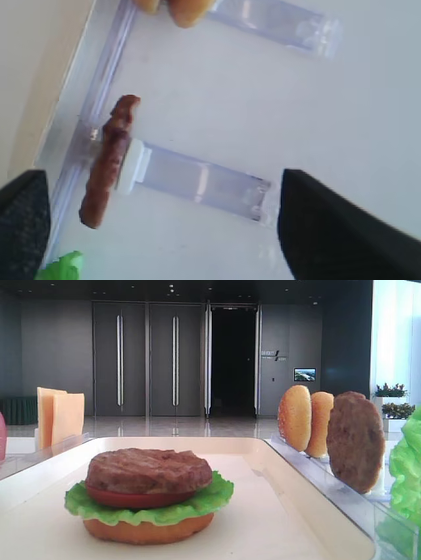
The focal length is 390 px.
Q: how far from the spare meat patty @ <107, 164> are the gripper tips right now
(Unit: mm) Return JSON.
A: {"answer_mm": 108}
